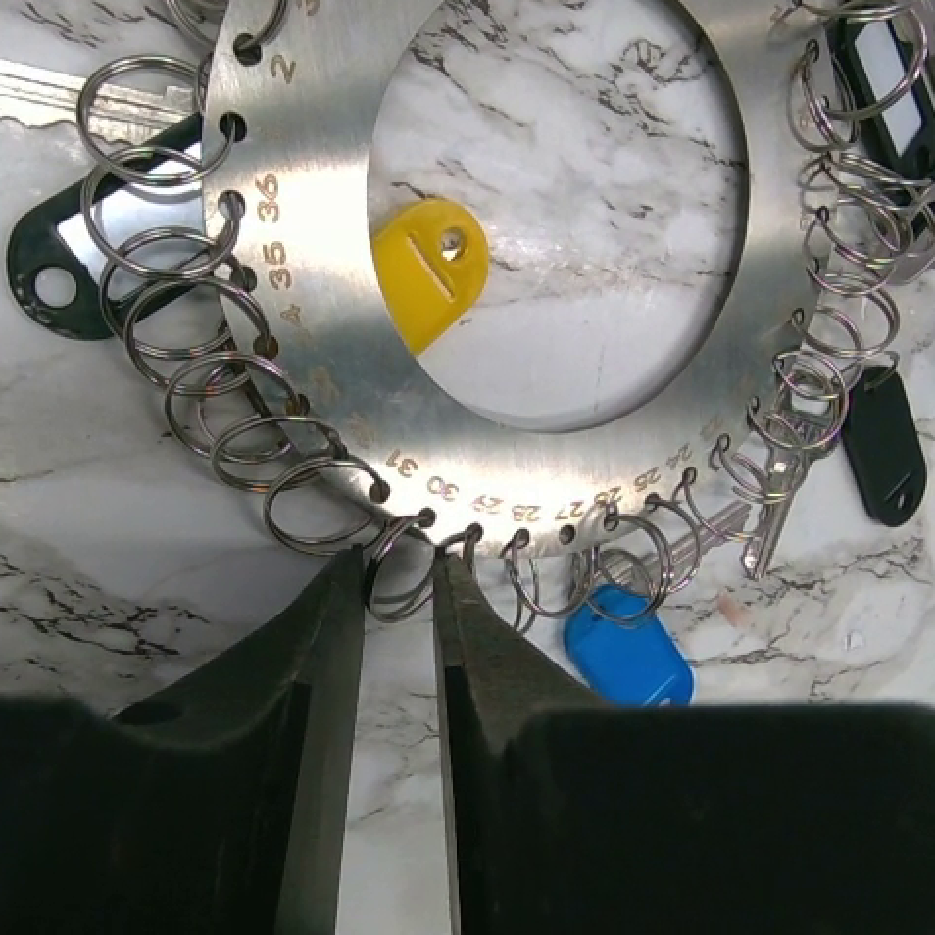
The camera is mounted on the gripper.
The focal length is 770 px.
If this photo were rotated 180 degrees, which would then sit nearer the top edge, the stray blue key near (632, 665) or the yellow key near (432, 253)? -> The stray blue key
Suppose the stray blue key near (632, 665) is pushed on its right side, camera view. Does it slide toward the yellow key near (432, 253)? -> Yes
Suppose the yellow key near (432, 253) leans over sideways onto the stray blue key near (632, 665). Which side of the yellow key near (432, 253) should be propped, left or right, camera's view? -> Right
